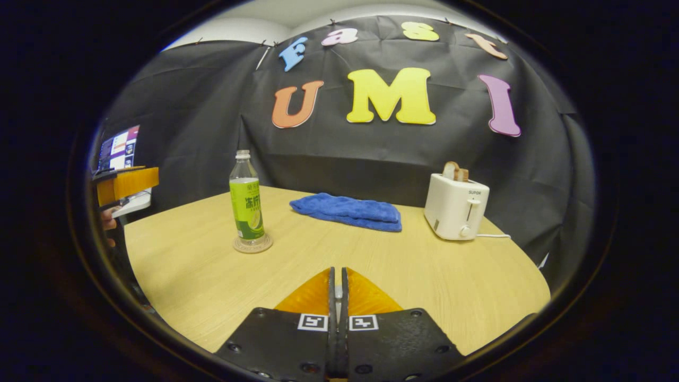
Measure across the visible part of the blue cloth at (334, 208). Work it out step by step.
Actual size: about 34.4 cm
Edge pixels: (290, 201), (400, 219)
Apparent size = sqrt((400 - 290)^2 + (219 - 201)^2) = 111 px
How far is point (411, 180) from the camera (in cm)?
58.2
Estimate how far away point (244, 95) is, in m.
0.72
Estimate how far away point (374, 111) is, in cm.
57.6
